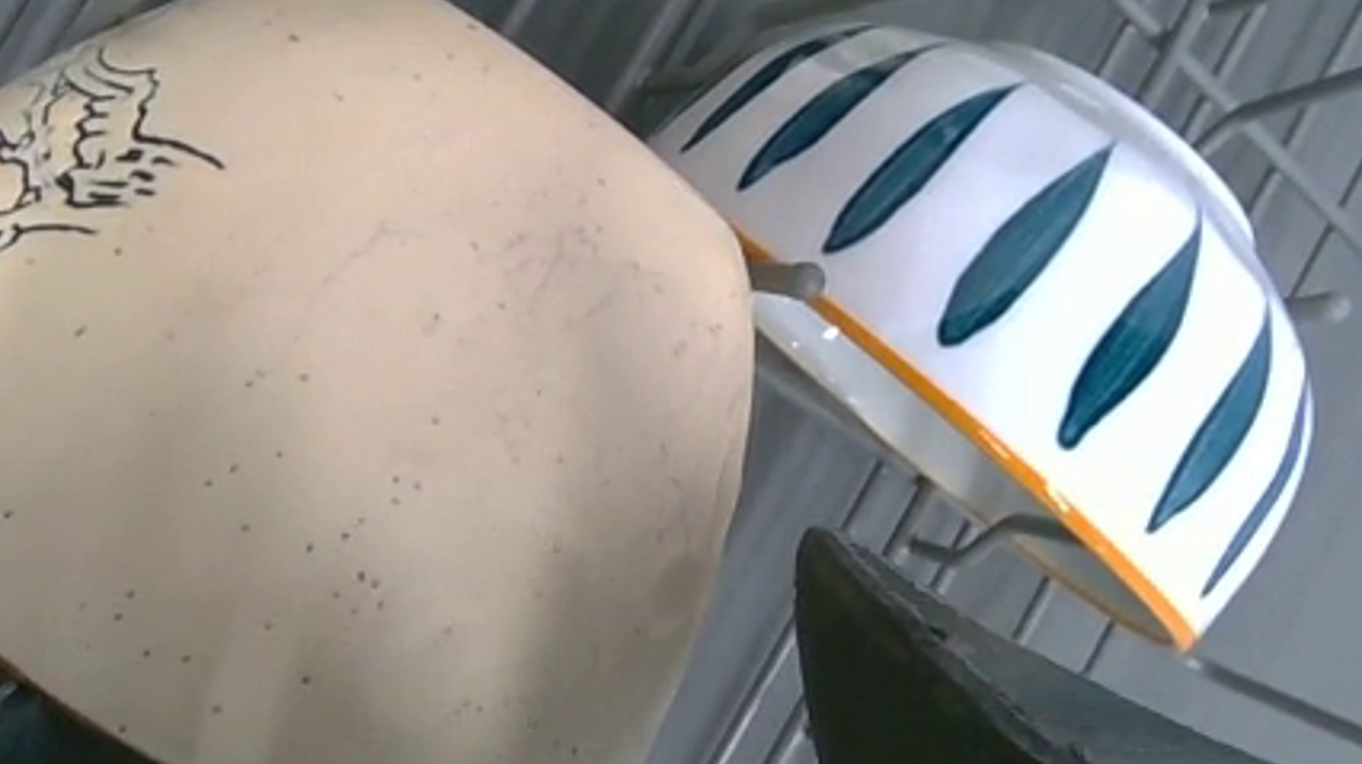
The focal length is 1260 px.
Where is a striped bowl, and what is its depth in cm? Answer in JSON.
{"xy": [1053, 324], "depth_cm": 14.7}
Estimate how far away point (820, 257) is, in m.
0.153
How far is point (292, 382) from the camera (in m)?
0.103
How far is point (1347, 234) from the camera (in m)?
0.341
